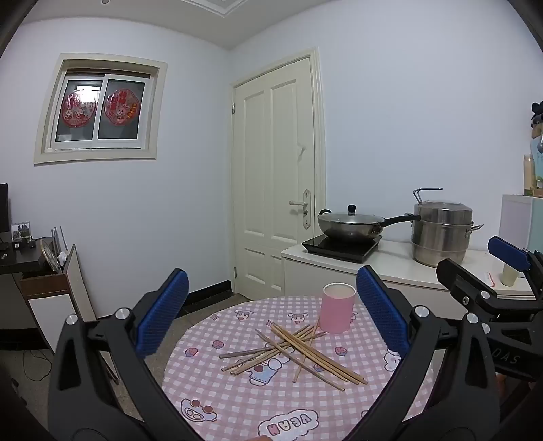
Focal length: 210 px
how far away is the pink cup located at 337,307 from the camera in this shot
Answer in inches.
Approx. 16.5 in
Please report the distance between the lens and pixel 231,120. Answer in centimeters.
Approx. 178.8 cm
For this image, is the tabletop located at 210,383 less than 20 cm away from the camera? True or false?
False
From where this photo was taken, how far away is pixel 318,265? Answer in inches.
Approx. 30.1 in
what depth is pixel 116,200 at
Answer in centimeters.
Approx. 118.3 cm
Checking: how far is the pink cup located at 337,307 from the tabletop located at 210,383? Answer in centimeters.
Approx. 31.4 cm
